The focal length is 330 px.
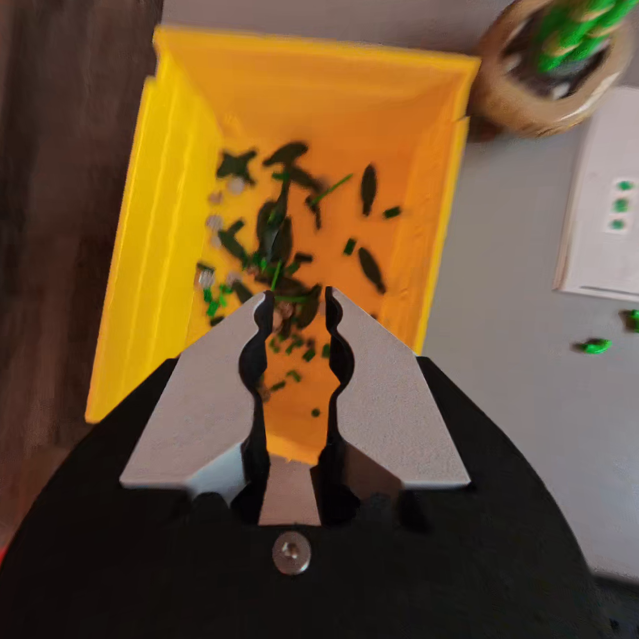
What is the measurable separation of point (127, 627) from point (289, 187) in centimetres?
32.1

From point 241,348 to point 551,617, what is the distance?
82mm

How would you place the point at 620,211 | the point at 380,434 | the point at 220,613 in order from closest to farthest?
the point at 220,613, the point at 380,434, the point at 620,211

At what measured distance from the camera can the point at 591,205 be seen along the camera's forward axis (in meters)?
0.300

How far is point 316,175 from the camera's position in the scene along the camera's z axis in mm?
314

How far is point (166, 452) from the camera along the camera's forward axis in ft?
0.219

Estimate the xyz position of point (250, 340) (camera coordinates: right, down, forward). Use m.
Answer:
(-0.022, 0.007, 0.101)

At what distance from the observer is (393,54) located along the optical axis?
212 millimetres

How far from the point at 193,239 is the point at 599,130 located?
36.7 centimetres

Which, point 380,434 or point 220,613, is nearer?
point 220,613

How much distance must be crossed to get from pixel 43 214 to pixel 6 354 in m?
0.510

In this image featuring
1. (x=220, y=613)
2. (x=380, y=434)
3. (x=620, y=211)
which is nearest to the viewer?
(x=220, y=613)

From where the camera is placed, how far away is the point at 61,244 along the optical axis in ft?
3.565

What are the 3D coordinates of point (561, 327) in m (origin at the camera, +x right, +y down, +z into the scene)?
(0.209, 0.007, 0.303)

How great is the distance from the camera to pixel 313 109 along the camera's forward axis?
269mm

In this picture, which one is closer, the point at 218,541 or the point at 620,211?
the point at 218,541

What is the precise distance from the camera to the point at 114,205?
3.523ft

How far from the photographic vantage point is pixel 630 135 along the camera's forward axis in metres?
0.298

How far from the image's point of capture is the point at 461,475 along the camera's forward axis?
0.216ft

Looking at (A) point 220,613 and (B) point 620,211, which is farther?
(B) point 620,211

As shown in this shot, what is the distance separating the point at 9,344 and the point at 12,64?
98.1 centimetres

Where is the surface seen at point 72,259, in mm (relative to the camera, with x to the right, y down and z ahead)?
(-856, -203, 1084)

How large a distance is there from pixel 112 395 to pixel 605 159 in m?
0.449
